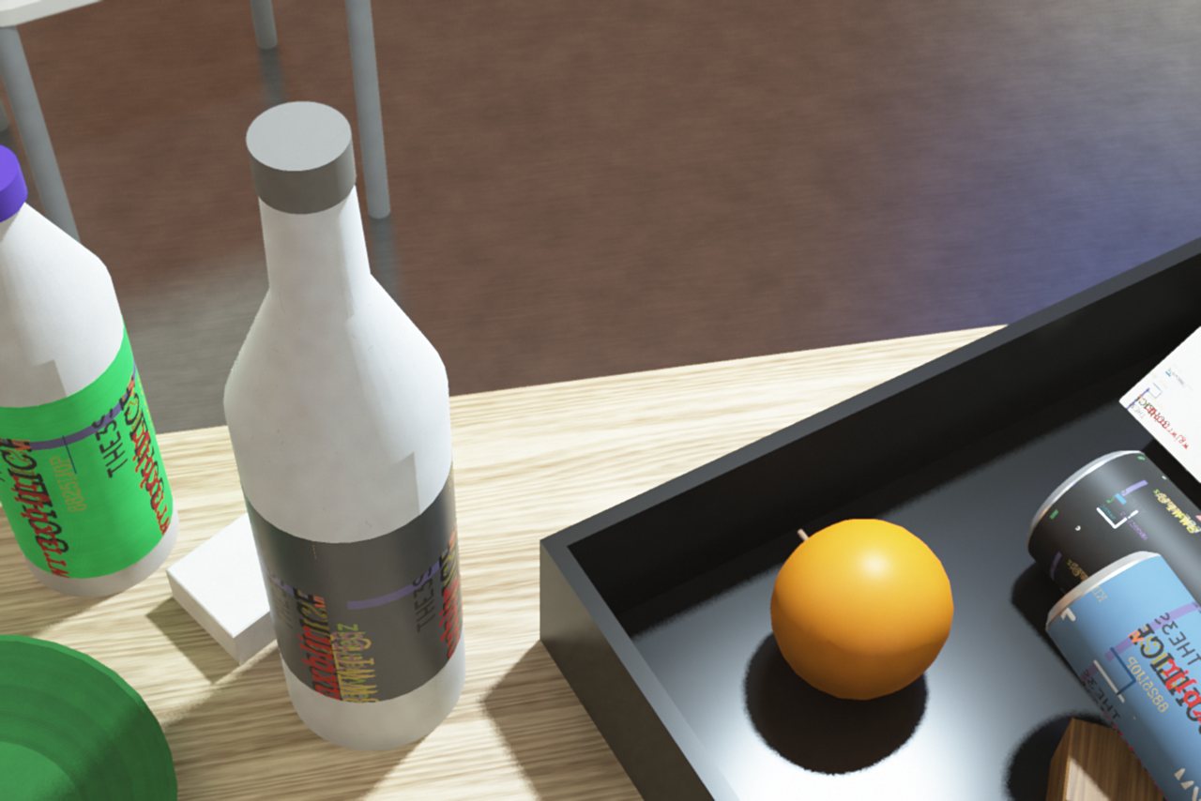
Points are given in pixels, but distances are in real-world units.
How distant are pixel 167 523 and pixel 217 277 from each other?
1.354 metres

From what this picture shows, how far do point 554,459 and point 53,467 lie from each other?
23.3 cm

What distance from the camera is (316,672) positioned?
2.126ft

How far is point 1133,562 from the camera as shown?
63.6cm

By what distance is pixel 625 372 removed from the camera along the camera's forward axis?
6.453ft

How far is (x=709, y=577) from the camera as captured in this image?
74.6cm

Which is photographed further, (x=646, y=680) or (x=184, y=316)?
(x=184, y=316)

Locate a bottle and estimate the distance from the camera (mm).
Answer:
(344, 457), 544 mm

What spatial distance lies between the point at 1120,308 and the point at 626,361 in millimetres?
1216

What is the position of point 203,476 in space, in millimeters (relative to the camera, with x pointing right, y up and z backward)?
(-185, -35, -778)

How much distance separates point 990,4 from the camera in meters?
2.440

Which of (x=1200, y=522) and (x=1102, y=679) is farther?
(x=1200, y=522)

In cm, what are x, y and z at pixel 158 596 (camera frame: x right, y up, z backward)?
(-19.5, -8.6, -73.5)

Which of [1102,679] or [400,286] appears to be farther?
[400,286]

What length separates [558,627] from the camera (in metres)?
0.692

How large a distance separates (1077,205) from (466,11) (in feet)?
2.939

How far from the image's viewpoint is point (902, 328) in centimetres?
202.4

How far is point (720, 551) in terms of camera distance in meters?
0.741
